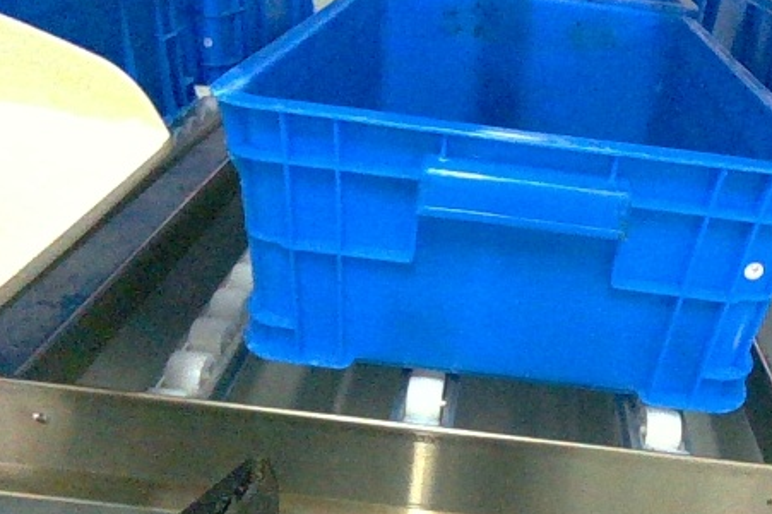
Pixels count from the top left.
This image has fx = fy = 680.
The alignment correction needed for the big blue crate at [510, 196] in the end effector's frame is 0.3 cm right and 4.4 cm down.
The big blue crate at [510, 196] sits 24.3 cm from the gripper's fingertips.
